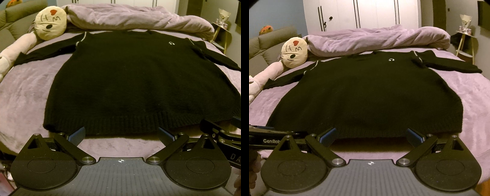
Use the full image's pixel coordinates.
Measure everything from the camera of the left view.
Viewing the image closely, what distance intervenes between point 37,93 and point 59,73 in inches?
3.54

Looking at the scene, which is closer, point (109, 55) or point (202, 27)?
point (109, 55)

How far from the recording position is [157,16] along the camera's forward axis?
589mm

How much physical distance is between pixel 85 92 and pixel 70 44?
0.300m

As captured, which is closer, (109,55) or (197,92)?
(197,92)

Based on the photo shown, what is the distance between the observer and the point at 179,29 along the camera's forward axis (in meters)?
0.634

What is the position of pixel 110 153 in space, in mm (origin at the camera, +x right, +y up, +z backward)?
(-18, -97, -178)

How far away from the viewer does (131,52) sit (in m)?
0.354

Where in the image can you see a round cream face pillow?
[50, 22]

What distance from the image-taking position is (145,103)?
22.1cm

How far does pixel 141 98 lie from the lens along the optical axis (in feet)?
0.746

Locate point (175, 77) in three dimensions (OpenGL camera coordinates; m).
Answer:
(0.145, 0.057, -0.266)

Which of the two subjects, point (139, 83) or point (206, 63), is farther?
point (206, 63)

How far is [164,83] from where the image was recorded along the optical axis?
0.811 feet

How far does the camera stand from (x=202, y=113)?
202 millimetres

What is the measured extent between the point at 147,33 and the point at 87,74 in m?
0.483

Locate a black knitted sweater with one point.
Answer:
(128,78)

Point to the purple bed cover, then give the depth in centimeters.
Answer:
(27, 93), 25.8 centimeters

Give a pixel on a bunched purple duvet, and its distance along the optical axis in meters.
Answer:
(135,18), 0.581 meters

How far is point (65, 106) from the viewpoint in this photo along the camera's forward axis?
216mm

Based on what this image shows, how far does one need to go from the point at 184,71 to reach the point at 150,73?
12.0cm

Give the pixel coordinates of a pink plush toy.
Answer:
(22, 44)
